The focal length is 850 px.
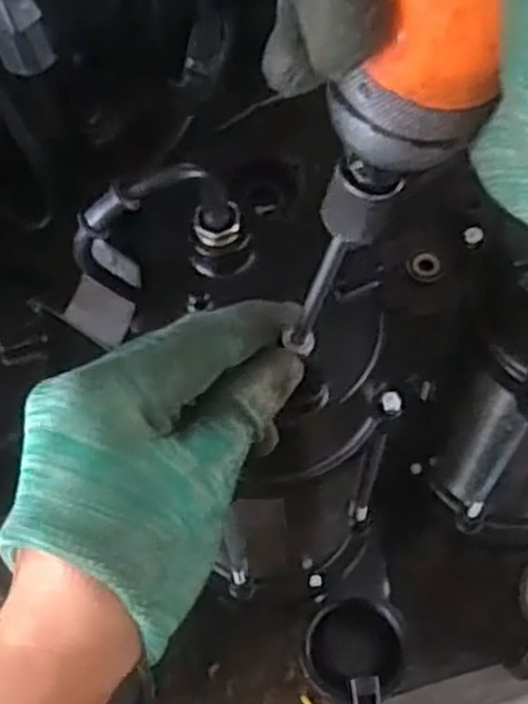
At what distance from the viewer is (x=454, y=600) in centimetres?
68.7

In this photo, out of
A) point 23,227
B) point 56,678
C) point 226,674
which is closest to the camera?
point 56,678

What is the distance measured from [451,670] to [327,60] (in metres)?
0.591

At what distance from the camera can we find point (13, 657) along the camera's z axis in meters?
0.264

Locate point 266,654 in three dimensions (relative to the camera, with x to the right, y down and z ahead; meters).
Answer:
(0.002, 0.239, 0.646)

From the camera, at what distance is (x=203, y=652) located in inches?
25.76

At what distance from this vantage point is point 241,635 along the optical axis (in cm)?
65.5

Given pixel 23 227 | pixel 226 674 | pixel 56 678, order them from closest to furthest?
pixel 56 678
pixel 23 227
pixel 226 674

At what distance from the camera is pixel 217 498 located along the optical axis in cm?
29.2

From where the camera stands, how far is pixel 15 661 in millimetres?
263

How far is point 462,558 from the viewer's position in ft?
2.282

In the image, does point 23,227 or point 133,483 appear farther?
point 23,227

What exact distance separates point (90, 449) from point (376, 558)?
37.4 cm

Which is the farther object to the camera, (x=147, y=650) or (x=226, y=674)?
(x=226, y=674)

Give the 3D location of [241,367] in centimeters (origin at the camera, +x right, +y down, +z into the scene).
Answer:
(-0.8, 0.7, 31.6)

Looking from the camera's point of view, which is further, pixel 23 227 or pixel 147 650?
pixel 23 227

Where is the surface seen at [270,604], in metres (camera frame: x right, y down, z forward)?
(0.005, 0.202, 0.661)

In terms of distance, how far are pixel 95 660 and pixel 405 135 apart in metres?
0.180

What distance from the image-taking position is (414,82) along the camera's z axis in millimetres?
191

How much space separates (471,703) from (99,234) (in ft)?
1.521

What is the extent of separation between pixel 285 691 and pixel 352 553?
0.440 ft

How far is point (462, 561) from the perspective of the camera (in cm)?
69.4

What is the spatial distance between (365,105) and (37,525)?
16.0cm
